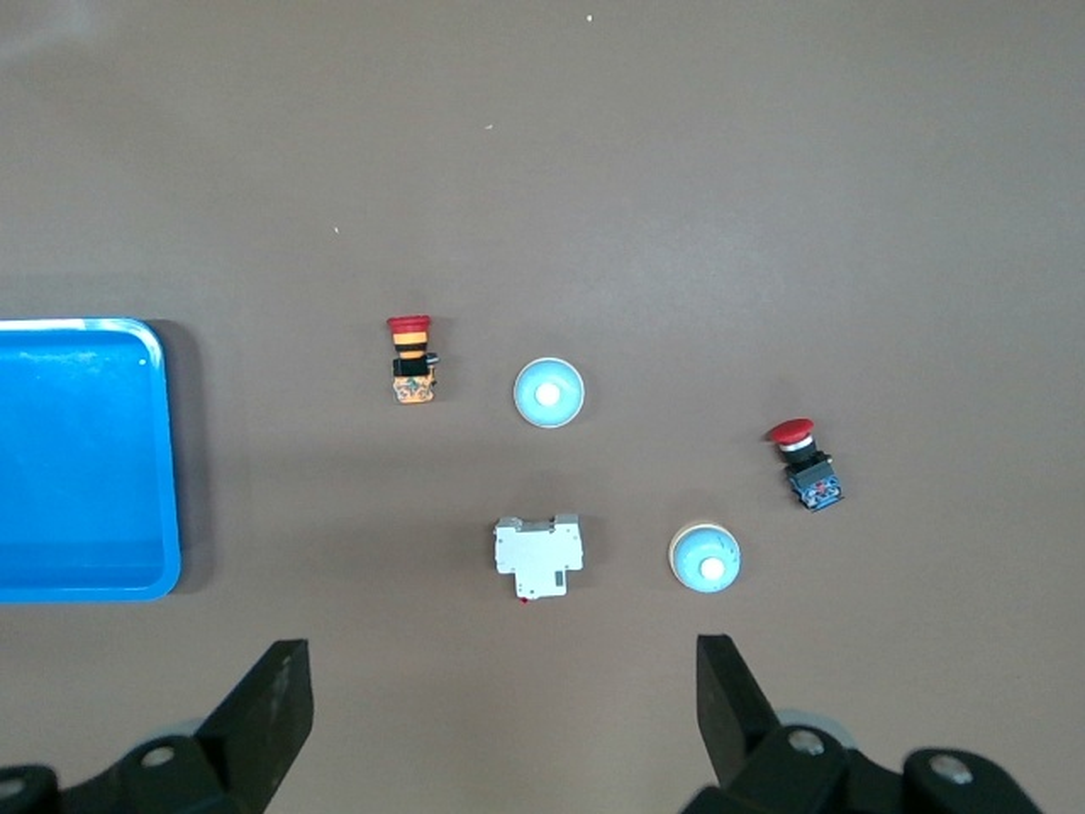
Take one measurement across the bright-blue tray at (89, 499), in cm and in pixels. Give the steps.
Actual span ≈ 26.3 cm
Opposite edges: (90, 319), (90, 601)
Span in the image = 601 - 319 = 282 px
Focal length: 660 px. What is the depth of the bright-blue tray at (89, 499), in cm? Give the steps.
Distance from the camera = focal length * actual span / span in the image = 660 * 26.3 / 282 = 61.6 cm
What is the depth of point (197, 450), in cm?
62.1
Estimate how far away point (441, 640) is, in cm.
63.4
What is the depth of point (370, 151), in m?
0.587
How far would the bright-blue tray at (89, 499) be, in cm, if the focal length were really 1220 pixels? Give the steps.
Distance from the camera = focal length * actual span / span in the image = 1220 * 26.3 / 282 = 113.8 cm
